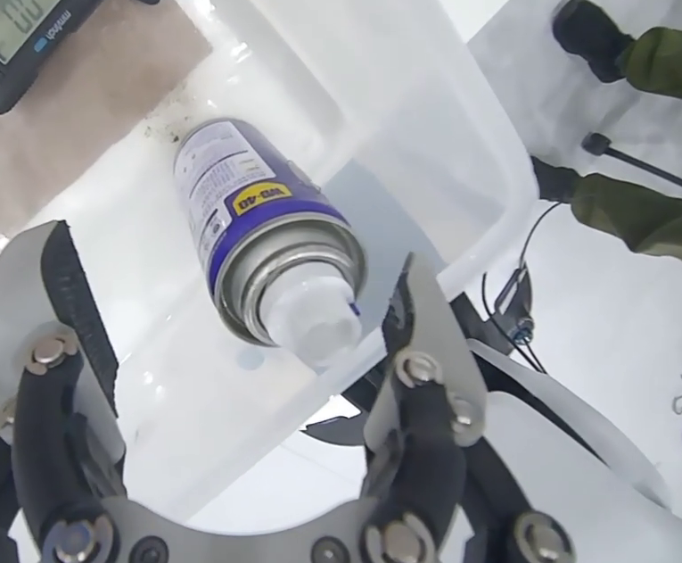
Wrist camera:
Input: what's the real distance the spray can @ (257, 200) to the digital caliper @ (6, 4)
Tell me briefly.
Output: Looks like 104 millimetres.
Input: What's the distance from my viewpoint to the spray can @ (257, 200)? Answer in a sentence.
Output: I'd say 113 millimetres.
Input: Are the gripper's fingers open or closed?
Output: They are open.
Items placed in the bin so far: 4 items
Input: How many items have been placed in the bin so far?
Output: So far, 4 items have been placed in the bin.
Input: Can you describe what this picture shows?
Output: A robot gripper reaches toward a spray can lying in a translucent plastic bin, with a digital measuring tool at the corner and a person's legs nearby.
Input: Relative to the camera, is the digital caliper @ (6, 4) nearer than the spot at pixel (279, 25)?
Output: yes
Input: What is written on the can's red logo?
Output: The logo is yellow, not red.
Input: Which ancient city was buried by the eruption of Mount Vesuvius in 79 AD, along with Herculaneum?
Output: The city of Pompeii was buried by that eruption.
